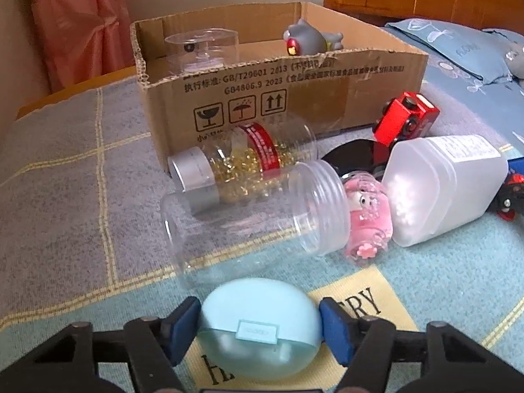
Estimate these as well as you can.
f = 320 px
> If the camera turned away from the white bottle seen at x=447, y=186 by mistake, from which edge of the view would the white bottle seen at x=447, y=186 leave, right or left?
Right.
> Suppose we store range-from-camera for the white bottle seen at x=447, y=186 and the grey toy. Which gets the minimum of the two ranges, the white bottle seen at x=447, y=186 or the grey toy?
The white bottle.
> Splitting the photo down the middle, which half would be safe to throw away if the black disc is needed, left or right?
Left.
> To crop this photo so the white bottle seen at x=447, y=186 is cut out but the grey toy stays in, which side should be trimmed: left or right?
Right.
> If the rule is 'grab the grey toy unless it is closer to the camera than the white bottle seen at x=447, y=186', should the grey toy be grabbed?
Yes.
